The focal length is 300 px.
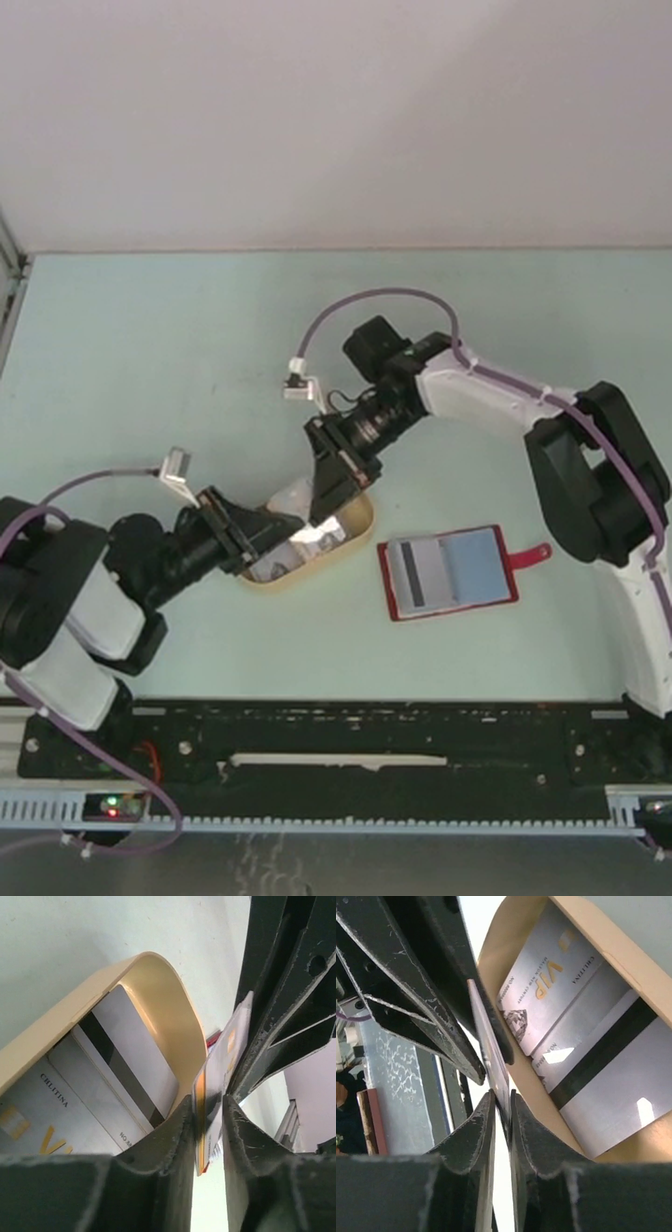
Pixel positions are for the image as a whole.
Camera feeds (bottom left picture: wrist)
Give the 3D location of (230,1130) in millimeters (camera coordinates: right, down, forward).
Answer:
(20, 21, 95)

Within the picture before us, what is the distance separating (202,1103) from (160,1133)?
4.0 centimetres

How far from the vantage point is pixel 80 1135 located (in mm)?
145

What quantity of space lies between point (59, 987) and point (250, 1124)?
0.457ft

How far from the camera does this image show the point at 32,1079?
0.428 feet

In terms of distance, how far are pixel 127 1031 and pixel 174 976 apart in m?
0.057

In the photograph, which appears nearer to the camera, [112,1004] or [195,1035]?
[112,1004]

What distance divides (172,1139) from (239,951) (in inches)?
21.06

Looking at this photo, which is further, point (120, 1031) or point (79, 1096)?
point (120, 1031)

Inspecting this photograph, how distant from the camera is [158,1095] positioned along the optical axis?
0.662 ft

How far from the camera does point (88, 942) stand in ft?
0.694

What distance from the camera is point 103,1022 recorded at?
170 millimetres

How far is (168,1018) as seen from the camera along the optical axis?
0.232 metres

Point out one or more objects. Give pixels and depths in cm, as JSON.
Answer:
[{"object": "credit cards", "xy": [211, 1071], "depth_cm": 13.5}, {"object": "beige tray", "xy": [173, 987], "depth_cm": 21.8}]

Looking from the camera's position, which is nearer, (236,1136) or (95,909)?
(236,1136)

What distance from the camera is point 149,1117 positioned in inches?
7.54

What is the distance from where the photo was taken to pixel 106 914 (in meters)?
0.232

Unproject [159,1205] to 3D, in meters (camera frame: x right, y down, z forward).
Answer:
(-0.001, 0.025, 0.054)
